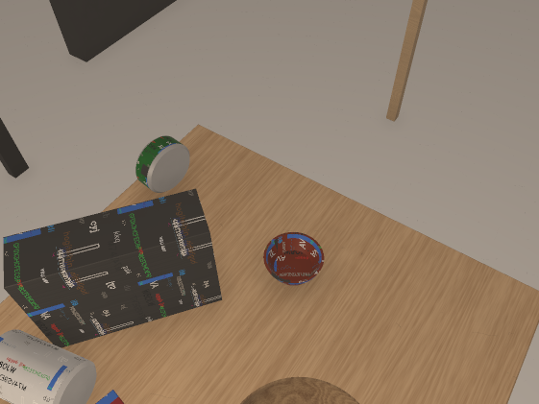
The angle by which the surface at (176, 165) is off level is 90 degrees.
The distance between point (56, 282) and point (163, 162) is 26.7 cm.
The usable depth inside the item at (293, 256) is 2.6 cm.
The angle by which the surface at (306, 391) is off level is 75 degrees.
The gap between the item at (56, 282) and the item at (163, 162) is 13.0 cm.
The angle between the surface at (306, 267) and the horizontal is 0 degrees.
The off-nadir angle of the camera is 39 degrees.
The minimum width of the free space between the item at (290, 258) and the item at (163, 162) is 19.5 cm.
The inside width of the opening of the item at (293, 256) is 7.6 cm.
